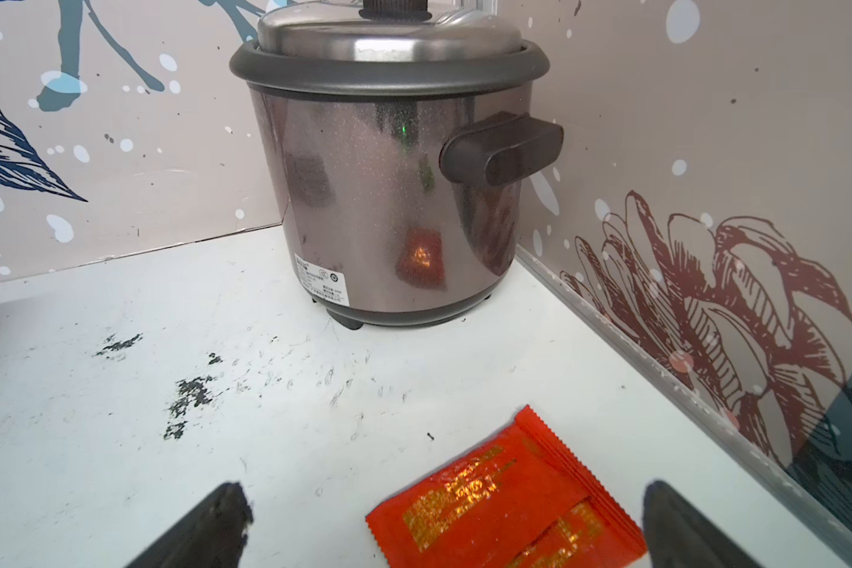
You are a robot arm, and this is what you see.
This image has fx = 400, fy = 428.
How far forward until the jaws are level with the orange packet at <505, 529>?
Approx. 55 millimeters.
Alignment to the orange packet at <505, 529>, two components please: lateral and vertical.
Move 28 millimeters right and 94 millimeters down.
